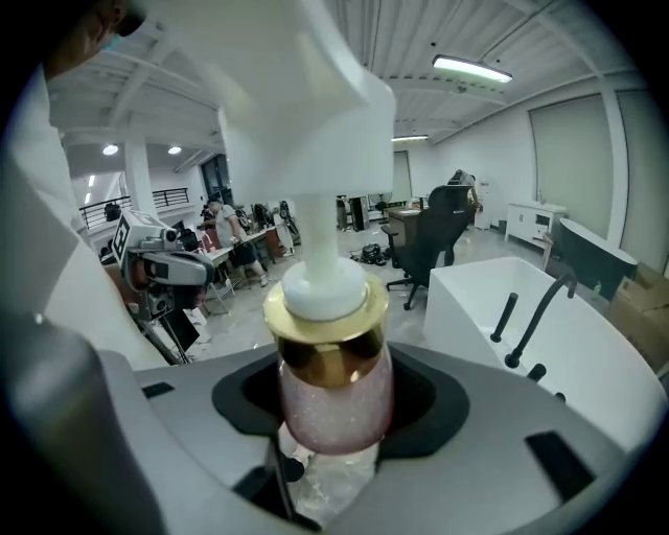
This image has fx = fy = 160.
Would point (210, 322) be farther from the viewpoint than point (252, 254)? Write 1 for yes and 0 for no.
0
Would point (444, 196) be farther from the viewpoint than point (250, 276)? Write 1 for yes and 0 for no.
0
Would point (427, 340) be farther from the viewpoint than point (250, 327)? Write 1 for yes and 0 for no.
0
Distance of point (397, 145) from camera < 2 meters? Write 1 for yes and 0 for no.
0
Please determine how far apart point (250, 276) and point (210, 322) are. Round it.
1.3 meters
